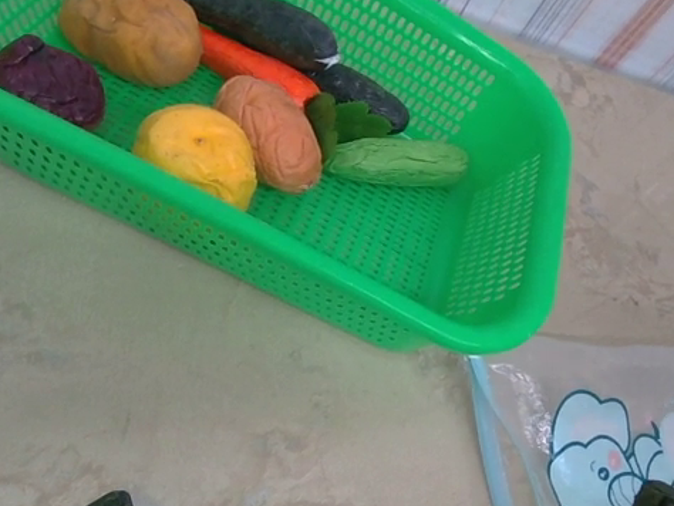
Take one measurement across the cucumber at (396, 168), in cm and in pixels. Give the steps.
Actual size ~ 3.4 cm
Edge pixels: (395, 185), (399, 140)
Size in pixels = sqrt((399 - 395)**2 + (185 - 140)**2) = 45 px
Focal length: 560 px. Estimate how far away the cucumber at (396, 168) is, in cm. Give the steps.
Distance = focal length * actual size / size in pixels = 560 * 3.4 / 45 = 42.3 cm
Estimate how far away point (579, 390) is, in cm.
43.7
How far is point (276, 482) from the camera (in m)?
0.313
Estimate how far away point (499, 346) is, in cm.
29.9
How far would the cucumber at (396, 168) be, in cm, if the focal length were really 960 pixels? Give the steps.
Distance = focal length * actual size / size in pixels = 960 * 3.4 / 45 = 72.5 cm
